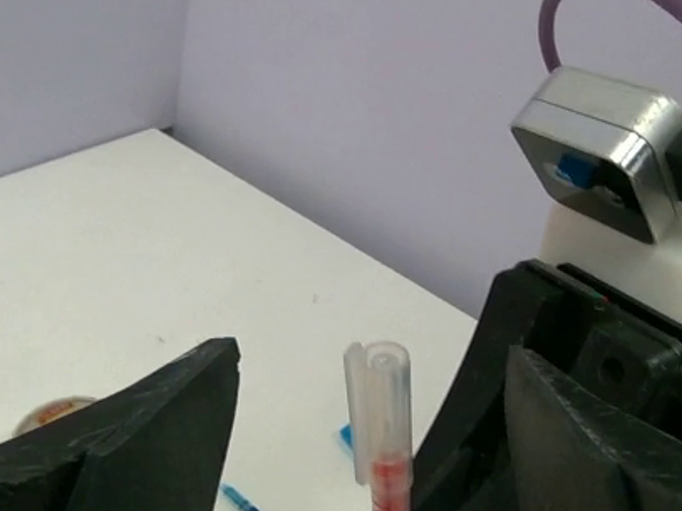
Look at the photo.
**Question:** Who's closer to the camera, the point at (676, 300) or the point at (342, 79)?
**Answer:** point at (676, 300)

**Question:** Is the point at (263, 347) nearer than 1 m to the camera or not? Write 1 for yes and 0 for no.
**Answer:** 1

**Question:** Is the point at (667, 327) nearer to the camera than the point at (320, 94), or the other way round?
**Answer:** point at (667, 327)

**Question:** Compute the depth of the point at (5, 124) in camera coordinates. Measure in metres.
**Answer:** 0.739

